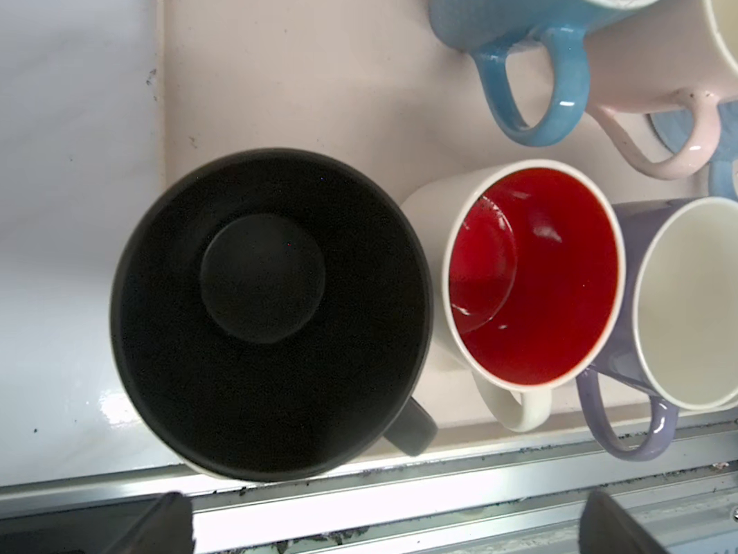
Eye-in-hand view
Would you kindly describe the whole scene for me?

Several mugs are grouped on a pale surface, seen from above. A large one with a black interior is on the left, next to a white one with a red interior, with purple, pink and blue ones towards the right. A metal rail runs along the bottom, where two dark, blurry gripper fingers show at the edge.

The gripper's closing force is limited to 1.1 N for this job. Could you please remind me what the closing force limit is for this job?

The closing force limit is 1.1 N.

Work out how far the gripper fingertips are from the black mug near (267, 314). Give it in inches.

5.5 inches in a straight line.

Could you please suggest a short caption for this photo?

Colourful mugs seen from above

How far are the fingers' ends from the point near (290, 33)? Give it in inches.

Around 8.0 inches to the point near (290, 33).

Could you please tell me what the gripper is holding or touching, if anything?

Nothing, as far as can be seen

